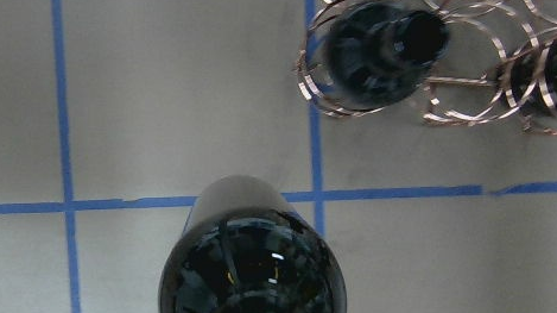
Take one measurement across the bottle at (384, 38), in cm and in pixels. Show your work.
Physical span ≈ 6.7 cm
Endpoints: (376, 1), (398, 100)
Apparent span = √((398 - 376)² + (100 - 1)²) = 101 px
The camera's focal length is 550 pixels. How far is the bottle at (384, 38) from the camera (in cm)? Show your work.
Depth = focal length · physical span / apparent span = 550 · 6.7 / 101 = 36.5 cm
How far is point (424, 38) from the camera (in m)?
0.313
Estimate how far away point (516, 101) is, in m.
0.480
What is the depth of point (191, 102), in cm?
52.1
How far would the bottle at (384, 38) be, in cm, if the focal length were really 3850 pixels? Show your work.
Depth = focal length · physical span / apparent span = 3850 · 6.7 / 101 = 255.4 cm
